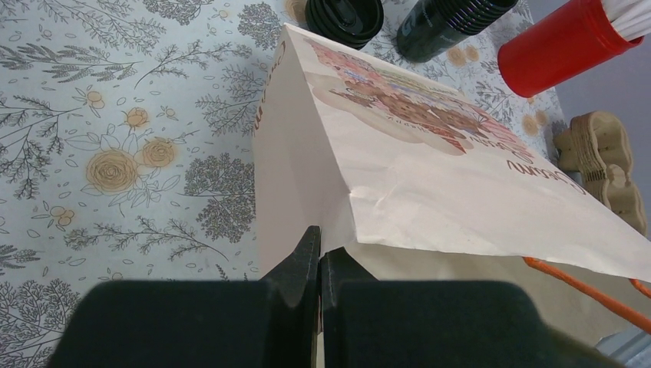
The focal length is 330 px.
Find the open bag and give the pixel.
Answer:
(399, 176)

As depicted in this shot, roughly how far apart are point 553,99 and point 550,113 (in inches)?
1.56

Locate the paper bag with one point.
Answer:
(430, 192)

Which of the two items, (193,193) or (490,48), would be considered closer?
(193,193)

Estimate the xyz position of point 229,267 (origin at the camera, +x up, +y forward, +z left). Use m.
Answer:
(-0.077, 0.318, 0.094)

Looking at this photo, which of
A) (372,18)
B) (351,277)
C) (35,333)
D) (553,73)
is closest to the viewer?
(351,277)

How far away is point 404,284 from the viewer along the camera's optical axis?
0.110ft

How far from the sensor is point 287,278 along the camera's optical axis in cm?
8.5

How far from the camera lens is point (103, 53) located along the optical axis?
0.310 m

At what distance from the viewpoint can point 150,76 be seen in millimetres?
324

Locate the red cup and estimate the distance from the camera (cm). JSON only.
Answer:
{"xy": [564, 46], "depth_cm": 48.0}

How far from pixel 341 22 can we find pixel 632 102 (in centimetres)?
56.5

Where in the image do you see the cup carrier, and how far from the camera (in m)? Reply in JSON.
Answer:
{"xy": [603, 157], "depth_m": 0.557}

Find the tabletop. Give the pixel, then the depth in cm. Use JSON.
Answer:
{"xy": [115, 100], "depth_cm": 30.6}

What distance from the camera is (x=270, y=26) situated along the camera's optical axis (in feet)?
1.288

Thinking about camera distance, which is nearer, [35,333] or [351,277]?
[351,277]

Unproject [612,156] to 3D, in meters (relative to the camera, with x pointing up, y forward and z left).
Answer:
(0.052, 0.549, -0.480)

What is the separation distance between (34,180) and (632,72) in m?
0.864

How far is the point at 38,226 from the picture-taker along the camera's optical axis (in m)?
0.264

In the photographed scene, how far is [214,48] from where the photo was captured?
0.358 meters

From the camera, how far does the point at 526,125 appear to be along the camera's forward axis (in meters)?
0.563

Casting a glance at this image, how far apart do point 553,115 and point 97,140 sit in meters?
0.704
